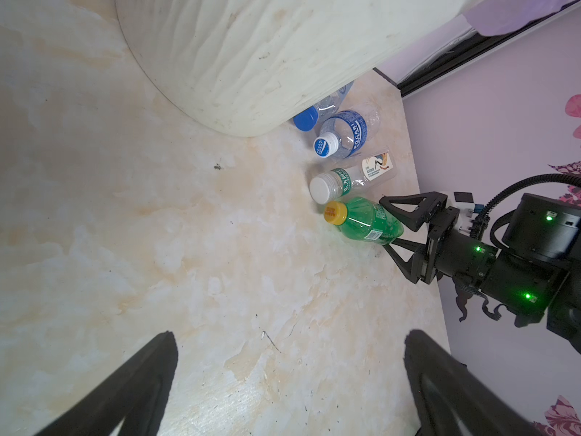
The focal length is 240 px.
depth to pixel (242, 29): 15.6 cm
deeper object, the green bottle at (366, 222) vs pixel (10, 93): the green bottle at (366, 222)
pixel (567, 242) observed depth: 24.9 cm
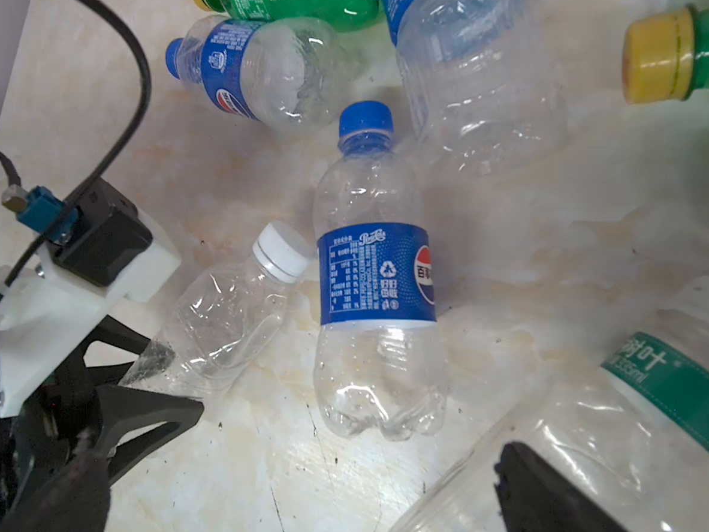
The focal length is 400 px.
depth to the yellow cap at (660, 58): 16.1 cm
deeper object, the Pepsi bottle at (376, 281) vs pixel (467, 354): pixel (467, 354)
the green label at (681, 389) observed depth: 15.1 cm
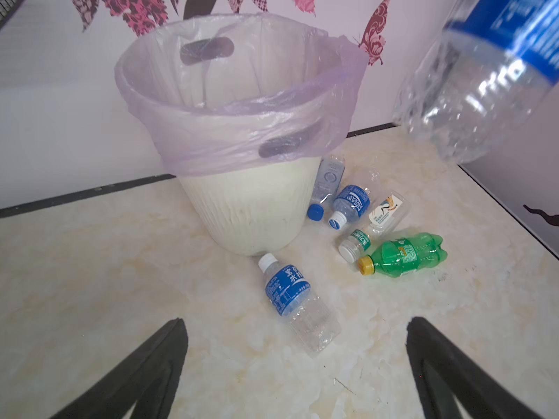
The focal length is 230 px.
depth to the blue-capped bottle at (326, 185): 49.1 cm
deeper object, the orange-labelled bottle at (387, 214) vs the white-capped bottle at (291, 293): the orange-labelled bottle
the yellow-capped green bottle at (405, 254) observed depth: 39.5 cm
